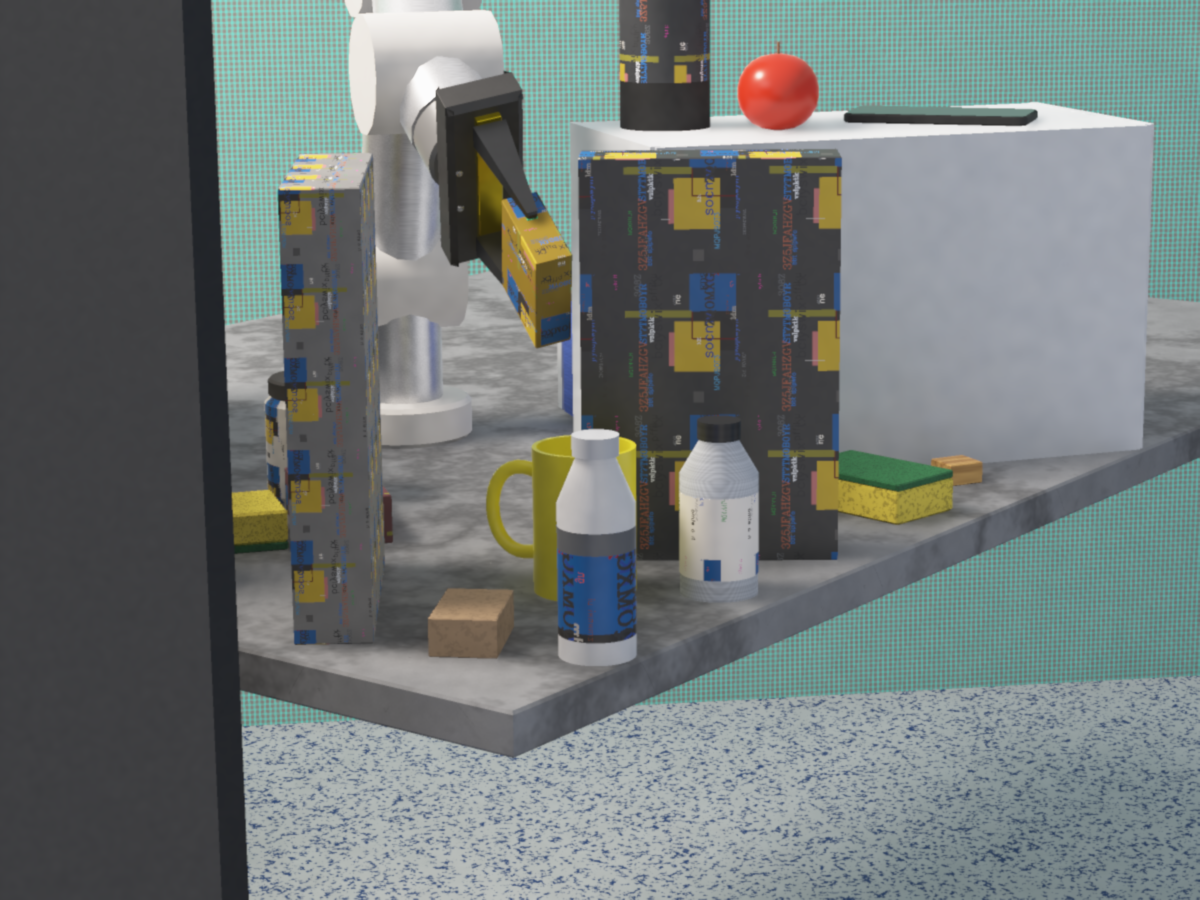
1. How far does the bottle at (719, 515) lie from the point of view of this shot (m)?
1.79 metres
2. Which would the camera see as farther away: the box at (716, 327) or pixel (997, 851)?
pixel (997, 851)
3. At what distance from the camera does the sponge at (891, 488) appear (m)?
2.01 metres
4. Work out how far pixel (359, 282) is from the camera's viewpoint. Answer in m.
1.67 metres
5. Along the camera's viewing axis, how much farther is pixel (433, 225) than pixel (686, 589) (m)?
0.45 metres
